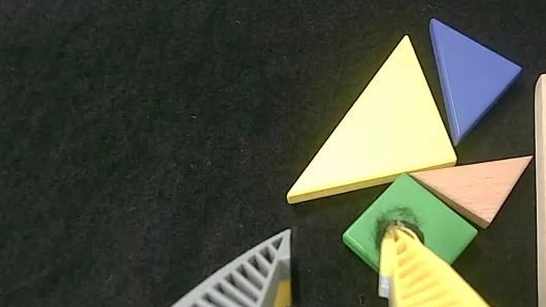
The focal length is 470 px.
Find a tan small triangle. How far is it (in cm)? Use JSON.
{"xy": [478, 186], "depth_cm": 17.7}
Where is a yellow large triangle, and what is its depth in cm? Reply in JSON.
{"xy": [381, 127], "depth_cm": 19.0}
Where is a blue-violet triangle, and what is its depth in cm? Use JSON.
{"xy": [469, 73], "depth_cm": 20.1}
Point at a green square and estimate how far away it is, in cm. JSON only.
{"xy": [422, 222], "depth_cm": 16.9}
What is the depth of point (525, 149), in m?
0.191
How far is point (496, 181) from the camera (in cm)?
17.9
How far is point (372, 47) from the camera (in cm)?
21.9
